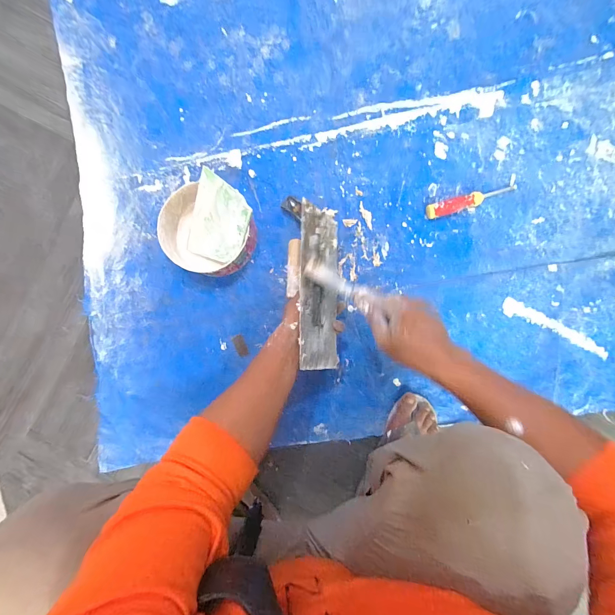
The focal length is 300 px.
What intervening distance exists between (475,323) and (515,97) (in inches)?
17.85

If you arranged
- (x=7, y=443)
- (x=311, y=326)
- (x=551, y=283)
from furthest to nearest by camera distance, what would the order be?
(x=7, y=443) > (x=551, y=283) > (x=311, y=326)

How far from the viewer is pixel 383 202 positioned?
616mm

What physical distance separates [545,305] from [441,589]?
558 mm

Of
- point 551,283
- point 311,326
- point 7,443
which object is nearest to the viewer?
point 311,326

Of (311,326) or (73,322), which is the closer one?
(311,326)

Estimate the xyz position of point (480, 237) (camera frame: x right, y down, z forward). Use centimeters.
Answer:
(34.3, -13.9, 60.3)

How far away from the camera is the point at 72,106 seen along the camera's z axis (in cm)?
66.3

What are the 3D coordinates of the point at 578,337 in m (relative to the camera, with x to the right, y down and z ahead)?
(0.522, 0.058, 0.584)

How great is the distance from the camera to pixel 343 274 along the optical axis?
623 mm

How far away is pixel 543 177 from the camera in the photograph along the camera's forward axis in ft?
1.96

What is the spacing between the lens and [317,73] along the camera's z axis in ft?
2.05

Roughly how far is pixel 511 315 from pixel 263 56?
0.73 m

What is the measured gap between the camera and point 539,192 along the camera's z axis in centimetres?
59.7

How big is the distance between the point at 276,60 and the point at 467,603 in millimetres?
858

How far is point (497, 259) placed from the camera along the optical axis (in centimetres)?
60.1

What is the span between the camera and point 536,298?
1.957 ft

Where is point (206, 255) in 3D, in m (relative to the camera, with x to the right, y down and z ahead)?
(-0.204, -0.106, 0.615)

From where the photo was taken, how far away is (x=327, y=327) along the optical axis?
1.629ft

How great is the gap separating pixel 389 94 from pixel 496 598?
75.4 cm

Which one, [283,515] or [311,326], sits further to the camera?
[283,515]

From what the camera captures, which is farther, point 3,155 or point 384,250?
point 3,155

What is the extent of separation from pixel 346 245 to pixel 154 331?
17.57 inches
